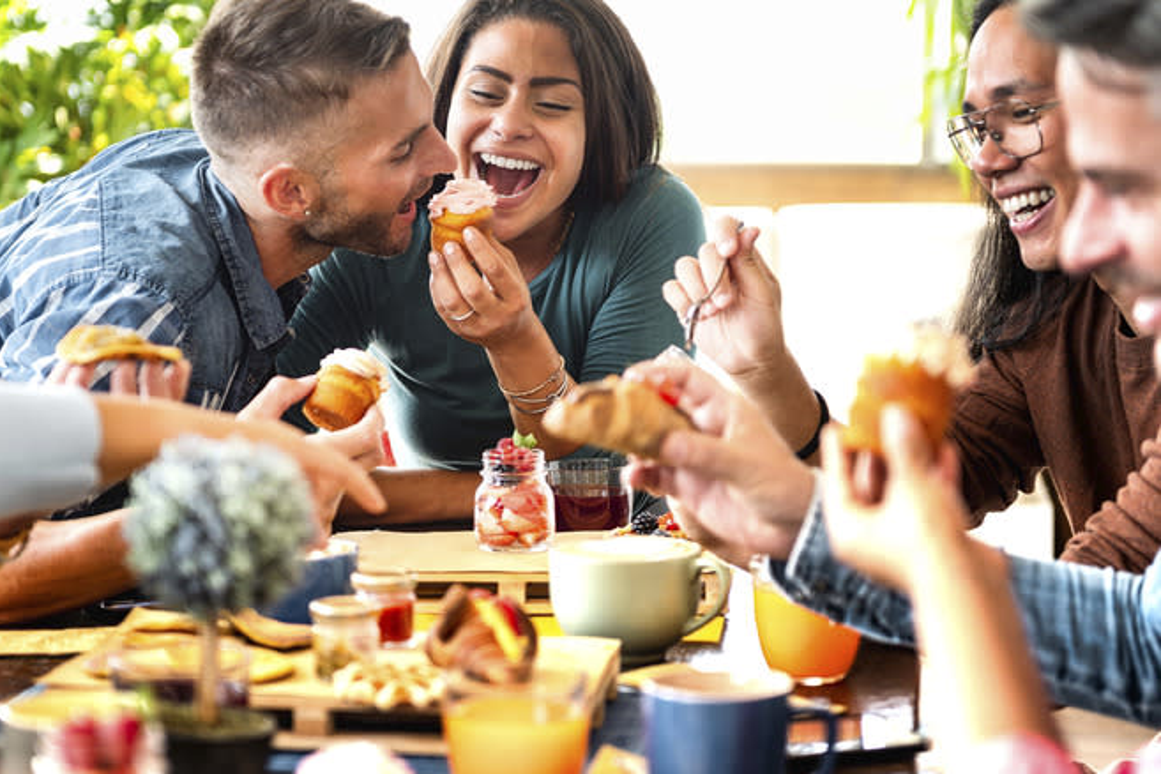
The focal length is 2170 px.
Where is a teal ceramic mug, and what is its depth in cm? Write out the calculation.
Location: (635, 591)
Opposite edges: (548, 587), (728, 592)
Size in pixels = sqrt((728 - 548)^2 + (592 - 587)^2) = 180 px
Real size: about 14.6 cm
Depth = focal length * real size / size in pixels = 2170 * 14.6 / 180 = 176.0 cm
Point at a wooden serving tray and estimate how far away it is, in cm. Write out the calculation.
Location: (407, 721)
Opposite edges: (251, 704), (619, 668)
Size in pixels = sqrt((619 - 251)^2 + (704 - 668)^2) = 370 px
Real size: about 26.1 cm
Depth = focal length * real size / size in pixels = 2170 * 26.1 / 370 = 153.1 cm
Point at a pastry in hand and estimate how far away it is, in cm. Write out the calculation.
Location: (615, 416)
Opposite edges: (545, 414), (690, 419)
Size in pixels = sqrt((690 - 545)^2 + (419 - 414)^2) = 145 px
Real size: about 10.6 cm
Depth = focal length * real size / size in pixels = 2170 * 10.6 / 145 = 158.6 cm
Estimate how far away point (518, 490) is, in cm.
213.6
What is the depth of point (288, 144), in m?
2.528
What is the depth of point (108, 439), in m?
1.489
